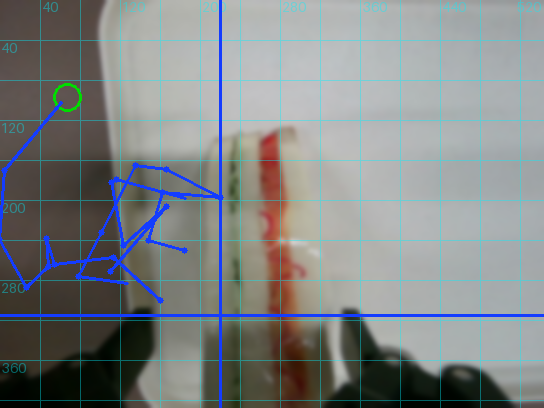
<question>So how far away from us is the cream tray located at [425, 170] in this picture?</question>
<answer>20 cm</answer>
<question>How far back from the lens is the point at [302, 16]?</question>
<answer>18 cm</answer>
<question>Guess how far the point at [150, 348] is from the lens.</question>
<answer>15 cm</answer>
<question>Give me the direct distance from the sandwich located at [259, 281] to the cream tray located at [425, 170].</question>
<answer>13 cm</answer>
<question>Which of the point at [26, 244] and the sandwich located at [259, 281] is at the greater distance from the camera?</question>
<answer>the point at [26, 244]</answer>
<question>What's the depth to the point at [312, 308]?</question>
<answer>13 cm</answer>
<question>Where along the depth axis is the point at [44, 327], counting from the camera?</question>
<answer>21 cm</answer>
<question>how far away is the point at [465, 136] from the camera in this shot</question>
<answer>20 cm</answer>
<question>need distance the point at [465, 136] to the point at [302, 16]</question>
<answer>12 cm</answer>
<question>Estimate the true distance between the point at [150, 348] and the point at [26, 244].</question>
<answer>12 cm</answer>
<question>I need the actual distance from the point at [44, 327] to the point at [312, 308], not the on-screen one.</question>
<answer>19 cm</answer>
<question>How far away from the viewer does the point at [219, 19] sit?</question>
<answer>18 cm</answer>
